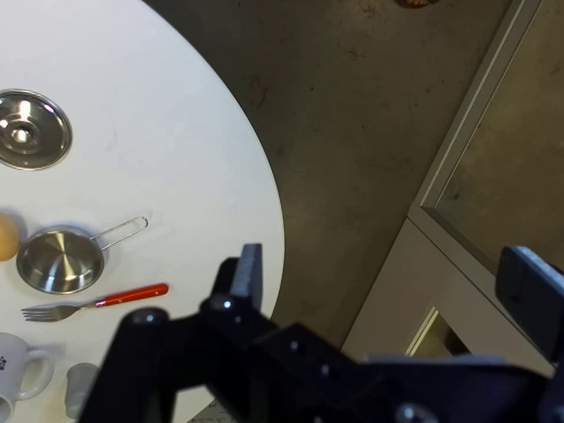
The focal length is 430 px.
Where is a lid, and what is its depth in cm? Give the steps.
Position in the image: (23, 133)
Edges: (22, 90), (22, 169)
Size in the image = 169 - 90 = 79 px
True size: about 8.7 cm
Distance from the camera = focal length * true size / size in the image = 430 * 8.7 / 79 = 47.4 cm
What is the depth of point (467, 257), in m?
1.17
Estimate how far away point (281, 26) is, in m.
1.11
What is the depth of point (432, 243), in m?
1.32
